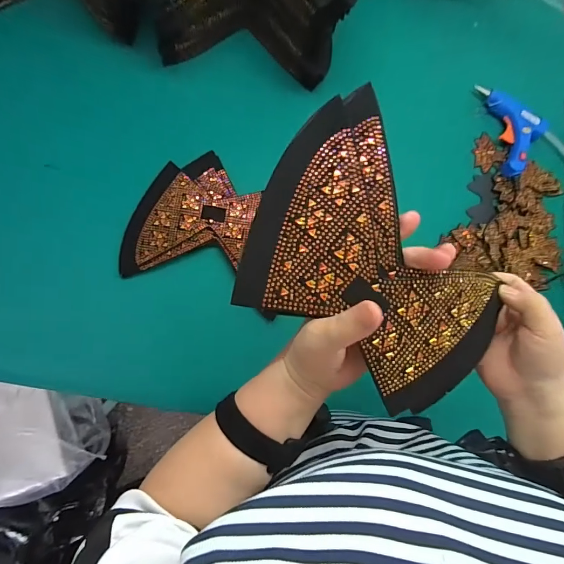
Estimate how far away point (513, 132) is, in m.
0.531
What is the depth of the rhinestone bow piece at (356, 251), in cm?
26.7
